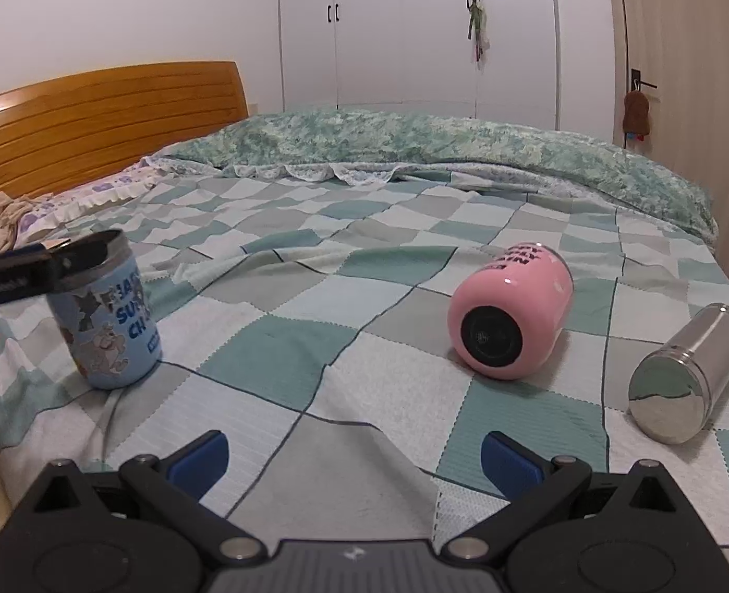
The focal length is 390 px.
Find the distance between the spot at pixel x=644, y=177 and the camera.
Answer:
71.2 centimeters.
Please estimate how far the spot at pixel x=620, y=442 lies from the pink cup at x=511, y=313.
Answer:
11.3 centimeters.
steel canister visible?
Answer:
Yep.
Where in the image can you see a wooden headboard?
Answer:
x=69, y=122
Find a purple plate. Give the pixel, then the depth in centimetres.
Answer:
Not in frame.
